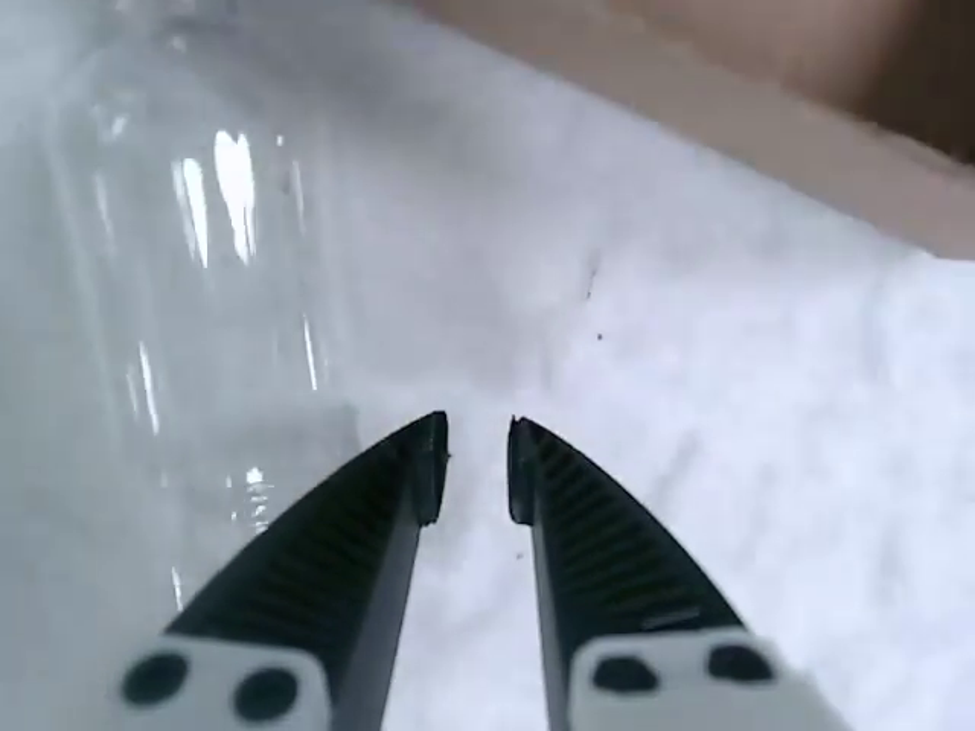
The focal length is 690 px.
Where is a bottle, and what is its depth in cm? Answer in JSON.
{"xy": [180, 145], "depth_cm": 14.6}
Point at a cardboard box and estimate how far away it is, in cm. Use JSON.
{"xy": [844, 98], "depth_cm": 13.6}
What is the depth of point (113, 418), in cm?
15.7
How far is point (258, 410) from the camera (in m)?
0.156
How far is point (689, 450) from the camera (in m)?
0.154
